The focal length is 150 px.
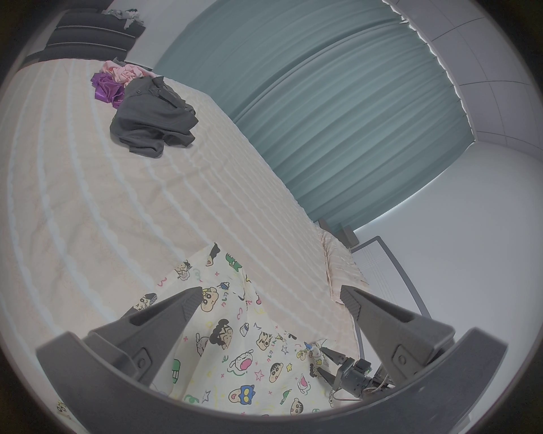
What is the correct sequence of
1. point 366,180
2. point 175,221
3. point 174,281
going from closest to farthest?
point 174,281 → point 175,221 → point 366,180

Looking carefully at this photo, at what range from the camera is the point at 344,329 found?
1.873ft

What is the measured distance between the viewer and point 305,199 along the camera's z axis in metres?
1.51

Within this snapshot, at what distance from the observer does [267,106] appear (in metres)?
1.18

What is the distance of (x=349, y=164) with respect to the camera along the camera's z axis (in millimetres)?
1270

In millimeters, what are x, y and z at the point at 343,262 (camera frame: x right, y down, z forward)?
(522, 328, 959)

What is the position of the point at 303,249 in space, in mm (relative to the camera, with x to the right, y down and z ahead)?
(171, 169, 738)

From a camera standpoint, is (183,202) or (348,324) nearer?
(183,202)

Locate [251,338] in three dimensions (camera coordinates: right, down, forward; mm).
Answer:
(-38, 246, 241)

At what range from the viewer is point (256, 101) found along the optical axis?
1150mm

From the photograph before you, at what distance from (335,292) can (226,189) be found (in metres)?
0.74

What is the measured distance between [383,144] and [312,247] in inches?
48.94

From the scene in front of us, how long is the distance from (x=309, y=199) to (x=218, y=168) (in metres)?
1.16

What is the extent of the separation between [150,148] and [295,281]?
1.951ft

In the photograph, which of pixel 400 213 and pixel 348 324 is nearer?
pixel 348 324

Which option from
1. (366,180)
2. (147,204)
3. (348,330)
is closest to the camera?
(147,204)

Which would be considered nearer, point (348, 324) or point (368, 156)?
point (348, 324)

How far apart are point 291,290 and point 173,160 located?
529 millimetres

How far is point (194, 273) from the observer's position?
241 mm

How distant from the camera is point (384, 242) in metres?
1.10

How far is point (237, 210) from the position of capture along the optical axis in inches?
18.55

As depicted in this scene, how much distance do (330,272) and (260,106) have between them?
1.50 meters

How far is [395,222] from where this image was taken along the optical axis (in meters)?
1.18
